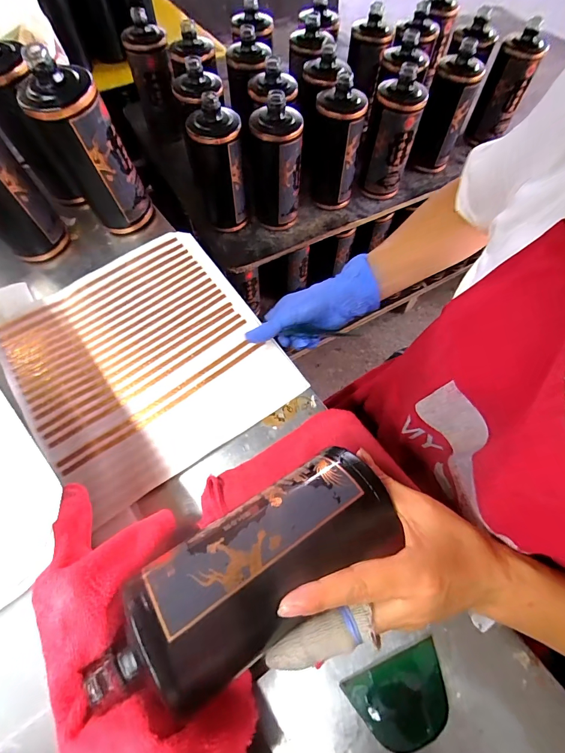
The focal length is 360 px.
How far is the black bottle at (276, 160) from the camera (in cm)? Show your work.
Opposite edges: (276, 91), (276, 230)
Real size ≈ 22.6 cm
Size in pixels = 230 - 91 = 139 px
Depth = focal length × real size / size in pixels = 360 × 22.6 / 139 = 58.5 cm
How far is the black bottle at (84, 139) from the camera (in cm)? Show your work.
Opposite edges: (34, 44), (125, 235)
Real size ≈ 25.7 cm
Size in pixels = √((125 - 34)² + (235 - 44)²) = 212 px
Depth = focal length × real size / size in pixels = 360 × 25.7 / 212 = 43.6 cm
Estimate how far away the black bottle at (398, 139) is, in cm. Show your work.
Opposite edges: (411, 63), (367, 197)
Real size ≈ 24.5 cm
Size in pixels = √((411 - 367)² + (197 - 63)²) = 141 px
Depth = focal length × real size / size in pixels = 360 × 24.5 / 141 = 62.6 cm
